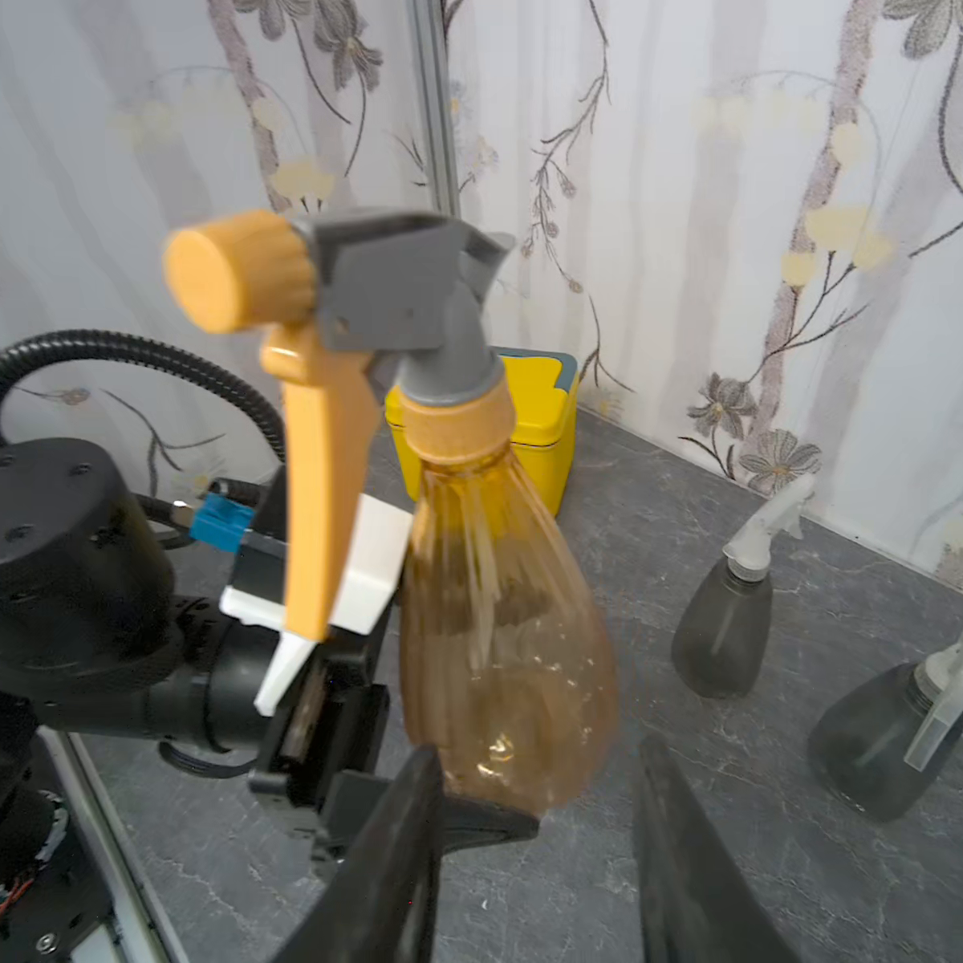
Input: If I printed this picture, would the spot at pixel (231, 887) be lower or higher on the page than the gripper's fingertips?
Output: lower
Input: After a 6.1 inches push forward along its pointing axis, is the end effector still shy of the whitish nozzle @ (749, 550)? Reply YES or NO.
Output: YES
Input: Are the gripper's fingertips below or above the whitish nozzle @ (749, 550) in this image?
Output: below
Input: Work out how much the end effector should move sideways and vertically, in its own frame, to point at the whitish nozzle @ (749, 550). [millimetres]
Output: right: 172 millimetres, then down: 157 millimetres
